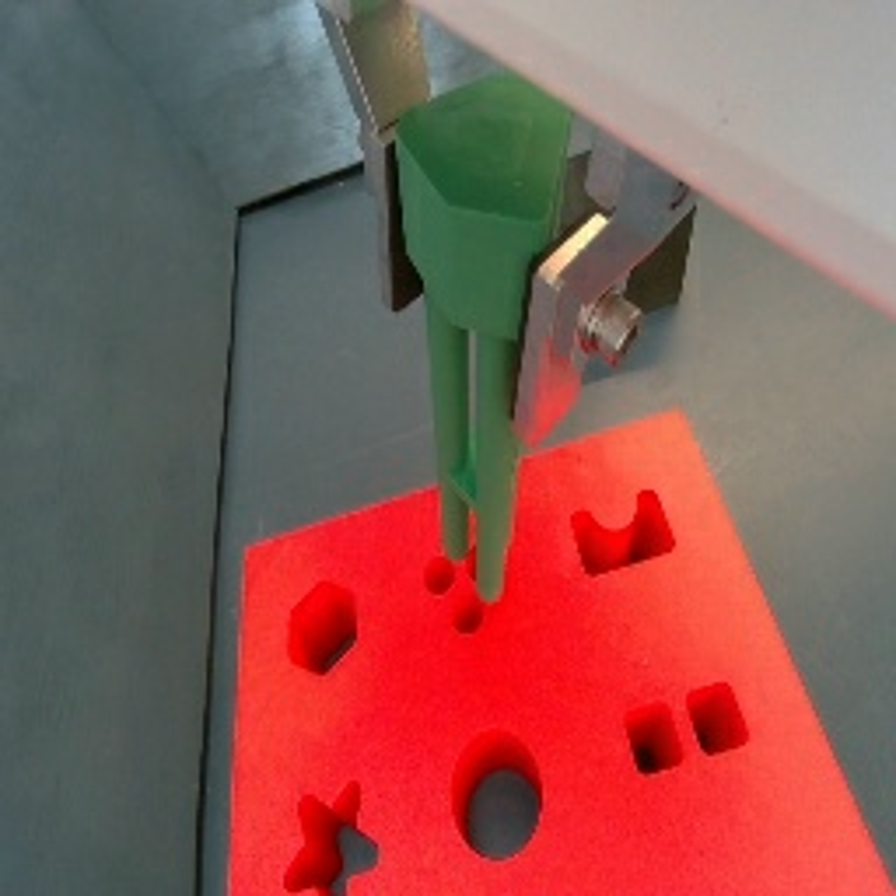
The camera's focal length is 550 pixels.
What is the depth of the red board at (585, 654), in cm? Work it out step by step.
True size ≈ 23.2 cm
Edge pixels: (243, 654), (785, 654)
Size in pixels = 785 − 243 = 542 px
Distance from the camera = focal length × true size ÷ size in pixels = 550 × 23.2 ÷ 542 = 23.5 cm
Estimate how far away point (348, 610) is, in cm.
27.6
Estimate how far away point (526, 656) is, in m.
0.232
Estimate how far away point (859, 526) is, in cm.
28.4
